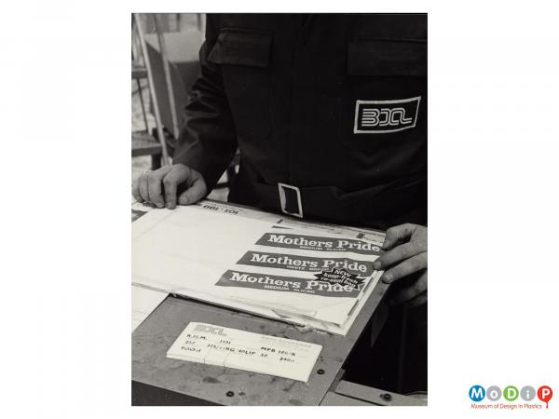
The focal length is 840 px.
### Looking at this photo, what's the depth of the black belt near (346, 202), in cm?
~129.6cm.

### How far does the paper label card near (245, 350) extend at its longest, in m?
~0.168m.

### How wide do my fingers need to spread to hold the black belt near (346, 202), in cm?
~4.7cm.

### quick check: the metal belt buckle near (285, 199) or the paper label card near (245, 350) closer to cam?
The paper label card.

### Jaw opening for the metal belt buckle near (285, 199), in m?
~0.036m.

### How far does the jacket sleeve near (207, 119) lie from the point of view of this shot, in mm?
~1464mm.

